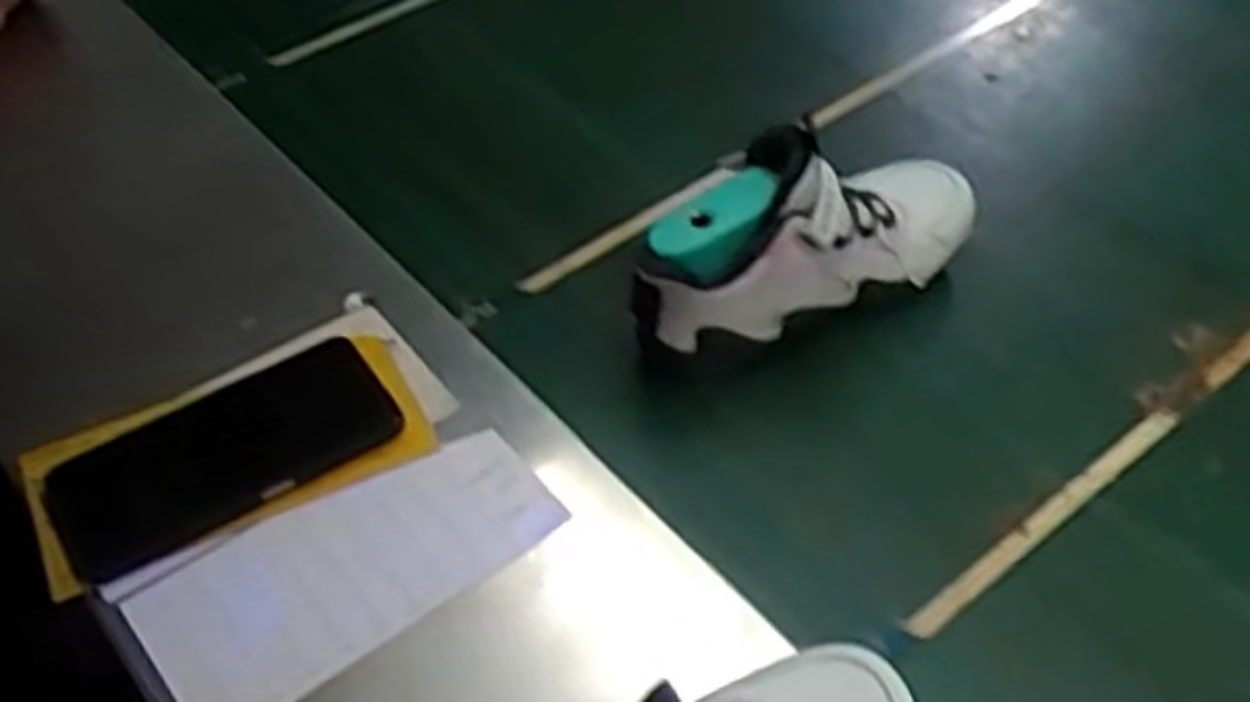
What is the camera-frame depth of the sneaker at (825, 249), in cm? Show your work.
Opposite edges: (630, 311), (966, 177)
Physical span across the view ≈ 19.9 cm
Span in pixels = √((966 - 630)² + (311 - 177)²) = 362 px
Focal length ≈ 1260 px
Depth = focal length × physical span / span in pixels = 1260 × 19.9 / 362 = 69.3 cm
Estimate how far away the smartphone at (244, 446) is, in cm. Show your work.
Opposite edges: (56, 537), (379, 382)
Physical span across the view ≈ 18.3 cm
Span in pixels = √((379 - 56)² + (537 - 382)²) = 358 px
Depth = focal length × physical span / span in pixels = 1260 × 18.3 / 358 = 64.4 cm
